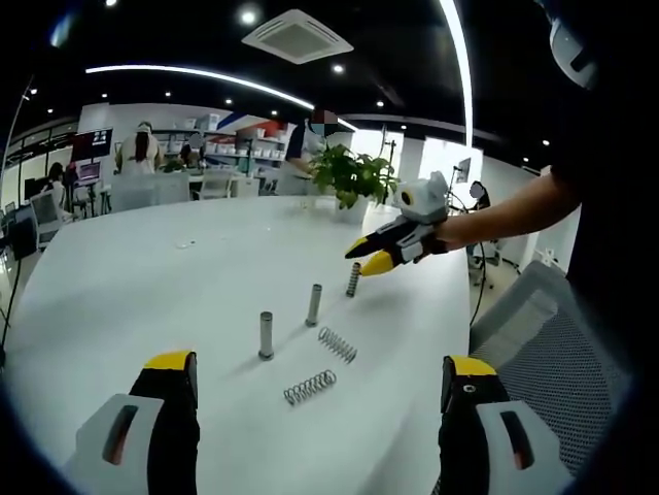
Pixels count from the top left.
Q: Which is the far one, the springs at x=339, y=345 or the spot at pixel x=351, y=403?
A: The springs at x=339, y=345 is further away.
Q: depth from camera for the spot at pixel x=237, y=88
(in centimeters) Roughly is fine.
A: It's roughly 378 cm from the lens.
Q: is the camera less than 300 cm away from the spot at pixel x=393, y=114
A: No
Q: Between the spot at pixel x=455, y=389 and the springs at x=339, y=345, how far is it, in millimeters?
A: They're about 191 mm apart.
